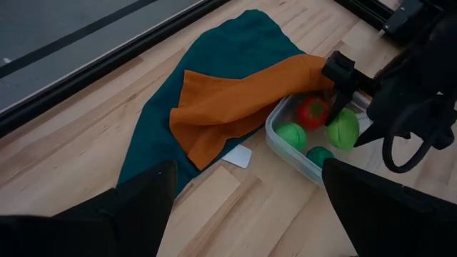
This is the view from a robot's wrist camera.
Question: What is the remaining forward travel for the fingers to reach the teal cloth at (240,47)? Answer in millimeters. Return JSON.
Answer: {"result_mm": 402}

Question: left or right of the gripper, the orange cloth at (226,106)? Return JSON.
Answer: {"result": "left"}

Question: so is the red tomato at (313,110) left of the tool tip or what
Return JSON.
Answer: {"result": false}

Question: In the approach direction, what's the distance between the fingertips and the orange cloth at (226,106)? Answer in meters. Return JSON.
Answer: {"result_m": 0.257}

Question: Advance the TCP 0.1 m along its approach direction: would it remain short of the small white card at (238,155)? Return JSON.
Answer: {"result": true}

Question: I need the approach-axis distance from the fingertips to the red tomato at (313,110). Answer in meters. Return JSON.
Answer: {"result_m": 0.271}

